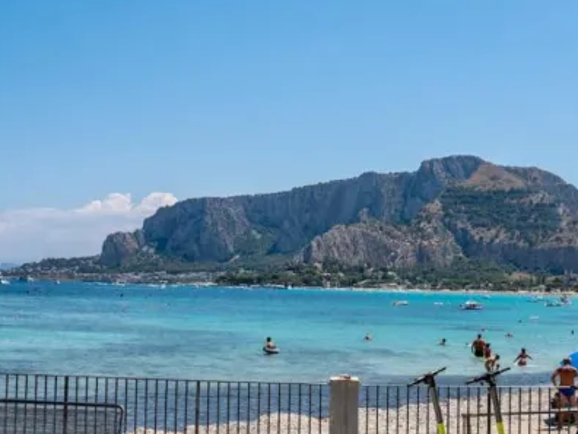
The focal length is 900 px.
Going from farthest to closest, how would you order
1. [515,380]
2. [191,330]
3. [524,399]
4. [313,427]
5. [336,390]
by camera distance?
[191,330]
[515,380]
[524,399]
[313,427]
[336,390]

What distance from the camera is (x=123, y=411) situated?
1104 centimetres

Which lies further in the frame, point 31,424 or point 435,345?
point 435,345

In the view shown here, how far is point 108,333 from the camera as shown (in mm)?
67083

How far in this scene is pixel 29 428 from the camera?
11.8 m

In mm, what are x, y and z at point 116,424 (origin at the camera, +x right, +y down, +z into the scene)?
(-2109, 2545, 11338)

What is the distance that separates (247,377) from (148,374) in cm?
411

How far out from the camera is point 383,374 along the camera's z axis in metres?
38.3

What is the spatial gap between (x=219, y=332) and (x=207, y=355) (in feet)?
71.9

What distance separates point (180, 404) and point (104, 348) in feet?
90.0

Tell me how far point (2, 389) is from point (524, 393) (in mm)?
17040

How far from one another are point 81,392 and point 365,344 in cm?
3306

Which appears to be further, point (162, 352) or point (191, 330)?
point (191, 330)

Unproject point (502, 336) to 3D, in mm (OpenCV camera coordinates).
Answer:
(16487, 9251, 68468)

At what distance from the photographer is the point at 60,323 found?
79822mm

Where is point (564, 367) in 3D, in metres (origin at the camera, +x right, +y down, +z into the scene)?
(6.70, 3.67, 21.54)

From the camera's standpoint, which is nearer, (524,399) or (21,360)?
(524,399)

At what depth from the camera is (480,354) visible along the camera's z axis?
124 feet

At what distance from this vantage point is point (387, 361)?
150 feet

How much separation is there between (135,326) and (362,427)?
58.6 metres

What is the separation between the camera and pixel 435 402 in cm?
1022

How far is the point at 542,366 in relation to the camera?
4233cm

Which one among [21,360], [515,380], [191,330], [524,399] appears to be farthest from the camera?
[191,330]
